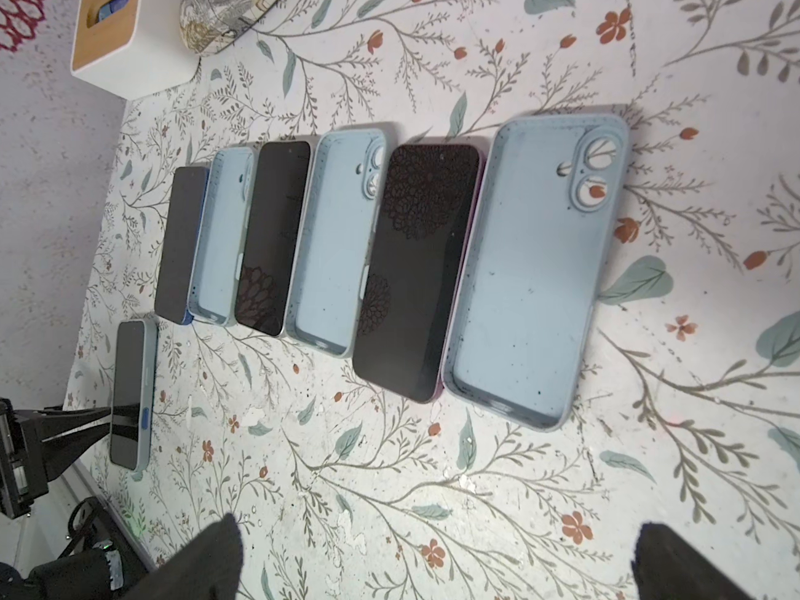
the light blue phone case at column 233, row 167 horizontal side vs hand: left
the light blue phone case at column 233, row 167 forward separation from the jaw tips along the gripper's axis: 339 millimeters
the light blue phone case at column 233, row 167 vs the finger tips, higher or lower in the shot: higher
